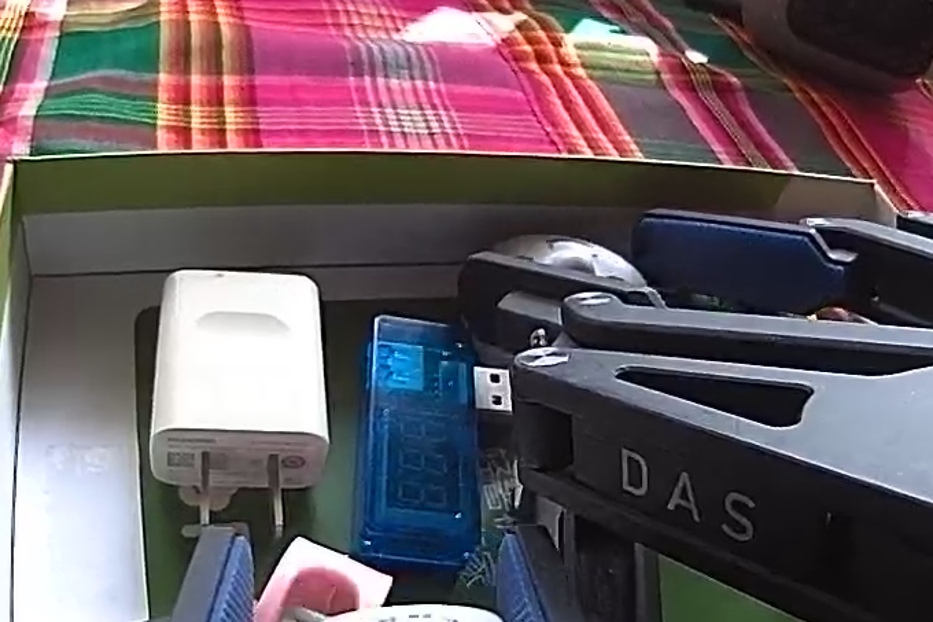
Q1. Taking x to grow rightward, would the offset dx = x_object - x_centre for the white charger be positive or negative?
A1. Negative

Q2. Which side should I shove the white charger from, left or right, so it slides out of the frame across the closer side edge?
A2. Right

